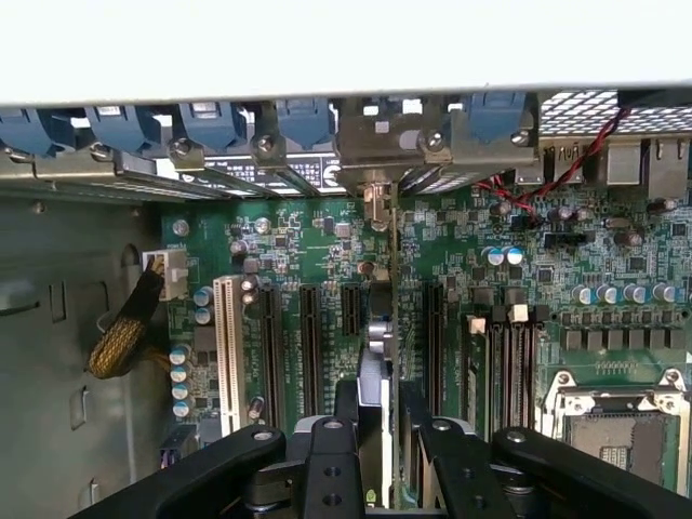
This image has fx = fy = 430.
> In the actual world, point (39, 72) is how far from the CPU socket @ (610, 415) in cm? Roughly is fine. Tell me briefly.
About 26 centimetres apart.
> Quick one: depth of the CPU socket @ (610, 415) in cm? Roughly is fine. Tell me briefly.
That's 22 centimetres.
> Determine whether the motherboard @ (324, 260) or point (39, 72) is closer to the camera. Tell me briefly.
Going with point (39, 72).
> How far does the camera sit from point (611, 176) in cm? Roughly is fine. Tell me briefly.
Estimated at 18 centimetres.
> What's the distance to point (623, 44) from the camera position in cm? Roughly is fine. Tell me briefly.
Roughly 6 centimetres from the viewpoint.
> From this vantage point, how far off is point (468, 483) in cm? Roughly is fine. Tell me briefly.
The depth is 8 centimetres.
